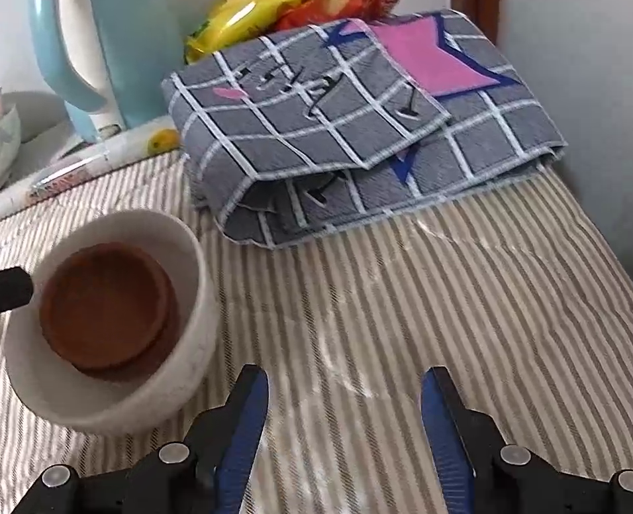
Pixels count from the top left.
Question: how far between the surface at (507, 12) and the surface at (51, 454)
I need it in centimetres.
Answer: 62.6 cm.

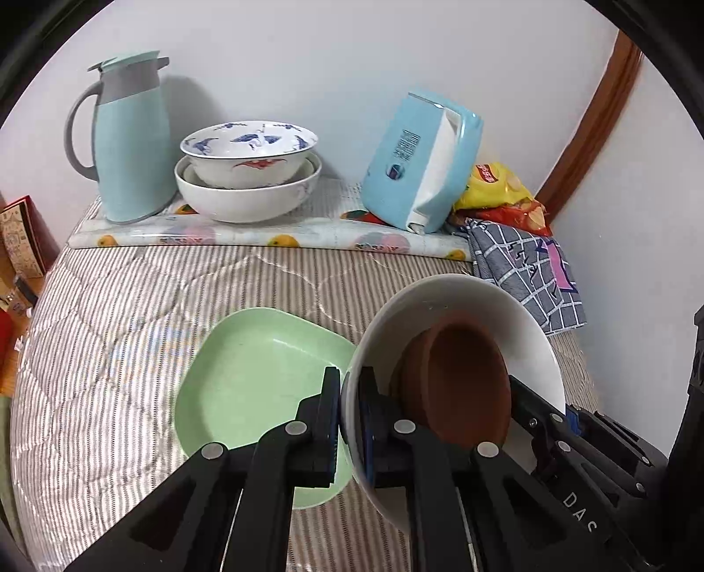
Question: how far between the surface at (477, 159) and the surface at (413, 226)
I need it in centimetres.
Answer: 27.4 cm.

